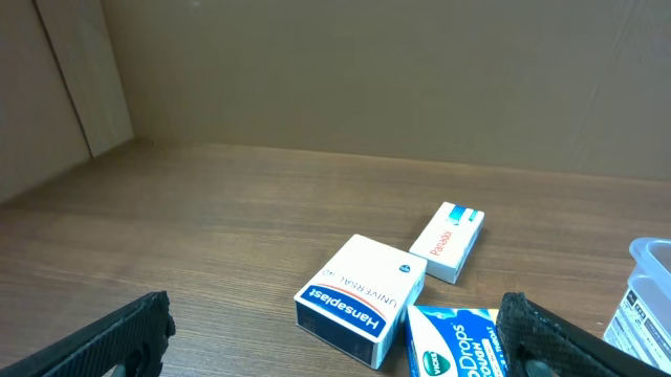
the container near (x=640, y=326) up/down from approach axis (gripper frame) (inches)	down: 4
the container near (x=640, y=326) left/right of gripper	right
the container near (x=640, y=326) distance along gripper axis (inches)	4
